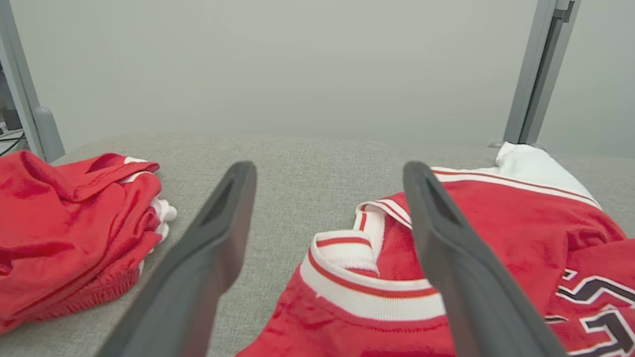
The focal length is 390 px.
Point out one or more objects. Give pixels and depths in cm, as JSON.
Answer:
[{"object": "metal frame leg", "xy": [1, 23], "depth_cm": 75.3}]

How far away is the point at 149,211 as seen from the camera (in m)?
0.28

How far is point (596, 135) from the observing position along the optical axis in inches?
26.46

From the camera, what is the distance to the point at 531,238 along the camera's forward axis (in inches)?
9.63

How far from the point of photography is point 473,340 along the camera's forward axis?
63 mm

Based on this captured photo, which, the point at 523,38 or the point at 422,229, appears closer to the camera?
the point at 422,229

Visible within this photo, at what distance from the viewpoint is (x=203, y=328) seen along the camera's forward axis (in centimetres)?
7.4

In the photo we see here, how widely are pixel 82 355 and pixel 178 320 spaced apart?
197 millimetres

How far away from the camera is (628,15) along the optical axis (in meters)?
0.56

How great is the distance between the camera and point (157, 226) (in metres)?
0.29

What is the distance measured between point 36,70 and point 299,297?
85.8 cm

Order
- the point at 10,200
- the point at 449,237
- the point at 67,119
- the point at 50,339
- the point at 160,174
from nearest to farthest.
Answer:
the point at 449,237 → the point at 50,339 → the point at 10,200 → the point at 160,174 → the point at 67,119

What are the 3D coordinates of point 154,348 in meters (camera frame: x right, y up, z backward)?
(-0.025, -0.026, -0.063)

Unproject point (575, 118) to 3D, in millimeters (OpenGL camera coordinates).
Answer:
(471, 108, -662)

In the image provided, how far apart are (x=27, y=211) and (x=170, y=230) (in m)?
0.09

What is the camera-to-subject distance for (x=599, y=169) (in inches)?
15.04

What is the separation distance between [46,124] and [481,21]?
0.91m

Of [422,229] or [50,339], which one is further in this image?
[50,339]
